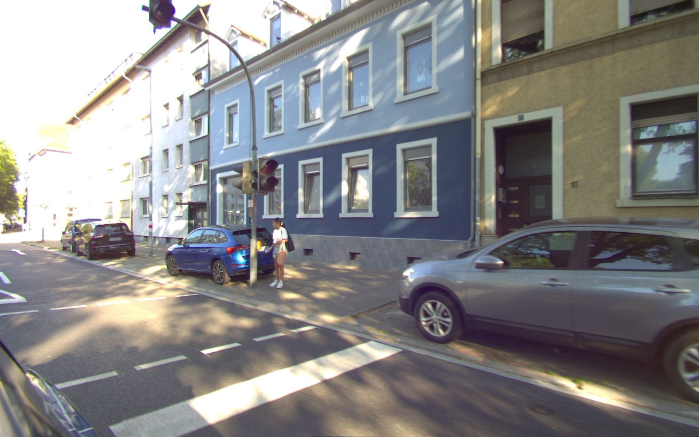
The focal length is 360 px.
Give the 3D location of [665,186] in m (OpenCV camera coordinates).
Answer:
(6.11, -0.56, 6.90)

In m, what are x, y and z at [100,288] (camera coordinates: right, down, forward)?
(-6.04, 1.72, 9.02)

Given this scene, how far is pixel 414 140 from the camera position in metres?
10.3

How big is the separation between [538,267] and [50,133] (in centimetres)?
7244

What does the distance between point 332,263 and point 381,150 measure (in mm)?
4016

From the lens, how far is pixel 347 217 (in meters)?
12.0

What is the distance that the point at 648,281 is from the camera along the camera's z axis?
329 centimetres

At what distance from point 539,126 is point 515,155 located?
85 cm

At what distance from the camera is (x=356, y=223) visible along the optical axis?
11.8 metres

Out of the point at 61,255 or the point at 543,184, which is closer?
the point at 543,184

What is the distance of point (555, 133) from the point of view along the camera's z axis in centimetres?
881

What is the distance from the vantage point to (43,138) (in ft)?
182

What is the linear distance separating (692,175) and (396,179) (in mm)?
6345

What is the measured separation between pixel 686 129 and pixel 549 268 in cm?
543

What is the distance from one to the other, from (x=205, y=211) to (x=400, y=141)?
12585 mm

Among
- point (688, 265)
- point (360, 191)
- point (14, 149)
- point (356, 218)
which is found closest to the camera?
point (688, 265)

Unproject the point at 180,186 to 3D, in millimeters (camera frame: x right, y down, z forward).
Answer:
(-9362, -1687, 20773)

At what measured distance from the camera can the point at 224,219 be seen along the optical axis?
709 inches

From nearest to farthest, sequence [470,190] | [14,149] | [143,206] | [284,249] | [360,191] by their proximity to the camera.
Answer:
[284,249] < [470,190] < [360,191] < [143,206] < [14,149]

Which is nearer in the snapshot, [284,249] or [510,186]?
[284,249]

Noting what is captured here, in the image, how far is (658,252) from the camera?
14.0 ft

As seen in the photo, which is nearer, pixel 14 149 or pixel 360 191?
pixel 360 191

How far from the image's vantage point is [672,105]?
6.78 m
